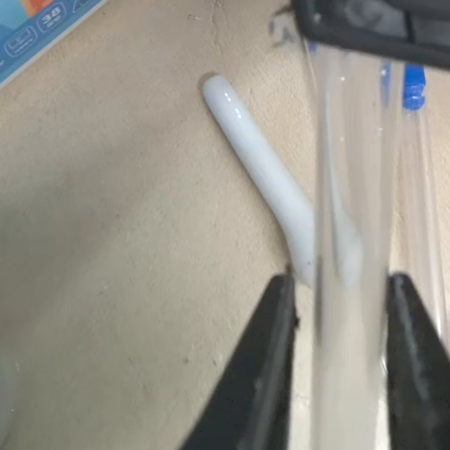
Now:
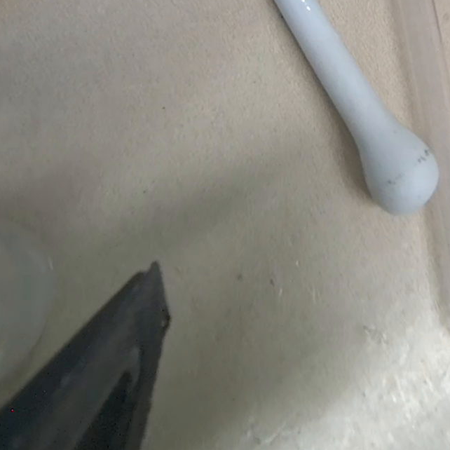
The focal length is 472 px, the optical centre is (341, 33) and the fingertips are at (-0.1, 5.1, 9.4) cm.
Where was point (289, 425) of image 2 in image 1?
out of view
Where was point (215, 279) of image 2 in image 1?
[164, 364]
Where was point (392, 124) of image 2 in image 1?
[313, 212]
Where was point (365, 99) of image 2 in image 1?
[289, 192]
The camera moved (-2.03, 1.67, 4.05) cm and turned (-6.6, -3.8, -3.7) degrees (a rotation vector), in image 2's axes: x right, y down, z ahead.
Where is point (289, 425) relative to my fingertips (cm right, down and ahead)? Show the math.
Match in image 1: out of view, so can't triangulate
Depth: about 14.3 cm
Right of the camera: about -1.5 cm
Down from the camera: about 11.2 cm
Offset = (right, down, depth) - fingertips = (-1.5, 11.2, 14.3) - (-0.1, 5.1, 9.4) = (-1.4, 6.1, 4.9) cm
Between the fingers? no
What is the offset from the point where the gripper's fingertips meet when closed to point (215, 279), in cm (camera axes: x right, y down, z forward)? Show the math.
Match in image 1: (164, 364)
Lens distortion: small
With the camera's turn undone = (164, 364) rotated by (6.6, 3.8, 3.7) degrees = (192, 273)
Disparity in x = 192 - 215 = -23 px
Pixels from centre = 192 - 341 = -149 px
Depth = (focal length * move right - pixels from centre * move ahead) / disparity = (472 * (-2.03) - (-149) * 4.05) / (-23) = (-958.16 - (-603.45)) / (-23) = -354.71 / (-23) = 15.4 cm
Right of the camera: about -4.1 cm
Down from the camera: about 7.5 cm
Offset = (right, down, depth) - fingertips = (-4.1, 7.5, 15.4) - (-0.1, 5.1, 9.4) = (-4.0, 2.4, 6.0) cm
Between the fingers? no
